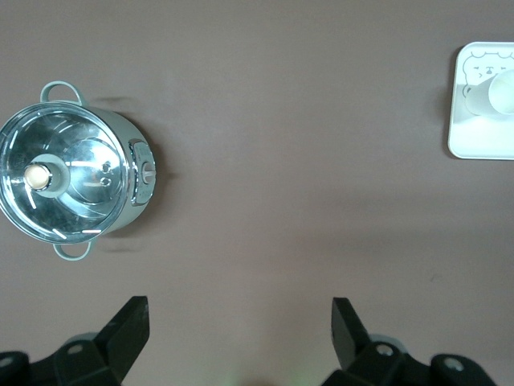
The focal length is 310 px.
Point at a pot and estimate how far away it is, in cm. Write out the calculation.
Position in the image: (77, 164)
Endpoints: (15, 225), (123, 118)
Size in pixels = √((123 - 15)² + (225 - 118)²) = 152 px
True size ≈ 26.3 cm
Distance = focal length · true size / size in pixels = 310 · 26.3 / 152 = 53.6 cm
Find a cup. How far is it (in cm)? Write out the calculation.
Position in the image: (490, 98)
Endpoints: (489, 78), (489, 114)
Size in pixels = 114 - 78 = 36 px
True size ≈ 6.2 cm
Distance = focal length · true size / size in pixels = 310 · 6.2 / 36 = 53.4 cm
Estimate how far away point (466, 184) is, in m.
0.635
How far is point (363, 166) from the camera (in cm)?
63.7
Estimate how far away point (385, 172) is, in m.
0.637
